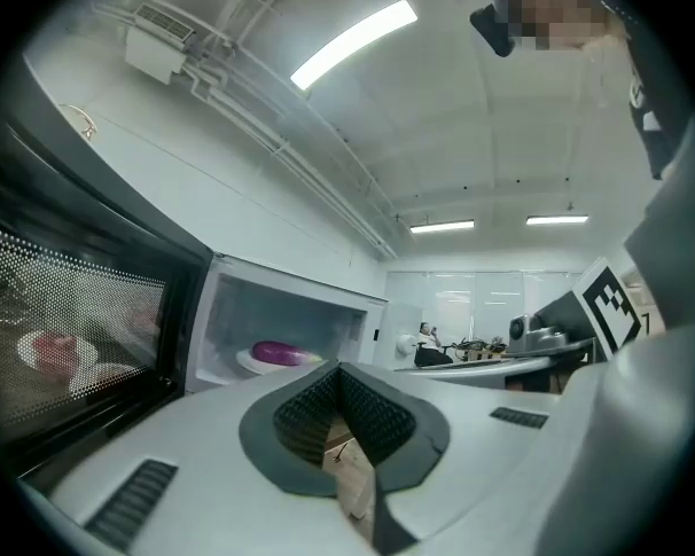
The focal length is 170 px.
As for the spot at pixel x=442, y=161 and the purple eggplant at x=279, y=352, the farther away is the spot at pixel x=442, y=161.
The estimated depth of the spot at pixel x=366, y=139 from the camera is two hundred thirty-nine centimetres.
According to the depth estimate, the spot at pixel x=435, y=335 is three hundred thirty-four centimetres from the camera.
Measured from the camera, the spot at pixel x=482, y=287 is three hundred twenty-one centimetres away.
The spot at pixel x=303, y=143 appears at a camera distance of two hundred eighteen centimetres.
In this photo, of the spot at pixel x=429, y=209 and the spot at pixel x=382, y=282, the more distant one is the spot at pixel x=382, y=282.
